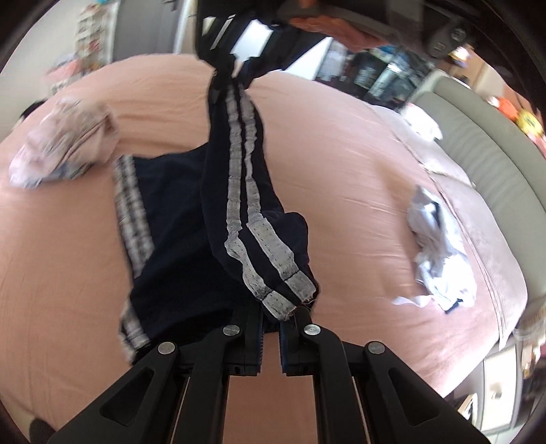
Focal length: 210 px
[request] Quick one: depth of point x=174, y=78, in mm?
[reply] about 471 mm
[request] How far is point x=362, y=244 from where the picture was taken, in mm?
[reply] about 265 mm
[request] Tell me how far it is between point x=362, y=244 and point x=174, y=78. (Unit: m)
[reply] about 0.684 m
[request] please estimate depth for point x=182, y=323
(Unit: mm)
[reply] about 136 mm
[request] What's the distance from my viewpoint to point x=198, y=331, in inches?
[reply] about 5.5 in
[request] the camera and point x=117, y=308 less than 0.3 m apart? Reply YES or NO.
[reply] YES
